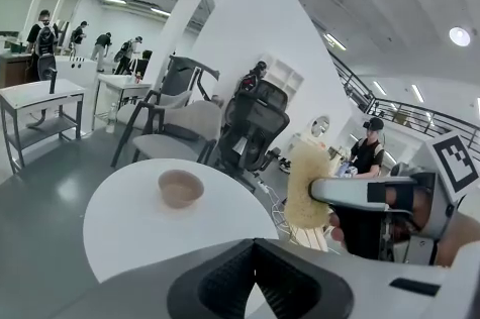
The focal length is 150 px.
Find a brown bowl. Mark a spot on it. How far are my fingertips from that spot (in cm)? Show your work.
Where the fingertips would meet: at (260, 230), depth ≈ 11.0 cm
Brown bowl: at (181, 188), depth ≈ 39.2 cm
Forward = object depth - fingertip depth = 39.2 - 11.0 = 28.2 cm
Right of the fingertips ≈ -19.4 cm
Down from the fingertips ≈ 2.2 cm
Distance = sqrt(forward^2 + right^2 + down^2) = sqrt(28.2^2 + (-19.4)^2 + 2.2^2) = 34.3 cm
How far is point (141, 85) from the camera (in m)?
1.778
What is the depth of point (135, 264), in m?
0.201
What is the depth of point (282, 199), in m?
2.151
